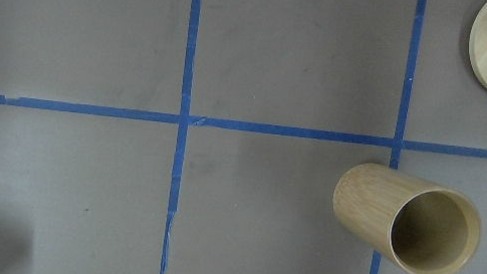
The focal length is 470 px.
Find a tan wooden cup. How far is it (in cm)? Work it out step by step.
Position in the image: (419, 222)
Opposite edges: (333, 196), (476, 248)
Size in pixels = sqrt((476 - 333)**2 + (248 - 196)**2) = 152 px
Actual size ~ 14.4 cm
Distance from the camera = focal length * actual size / size in pixels = 470 * 14.4 / 152 = 44.5 cm
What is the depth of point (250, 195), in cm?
51.8
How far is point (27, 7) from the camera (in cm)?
48.3
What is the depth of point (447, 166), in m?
0.521
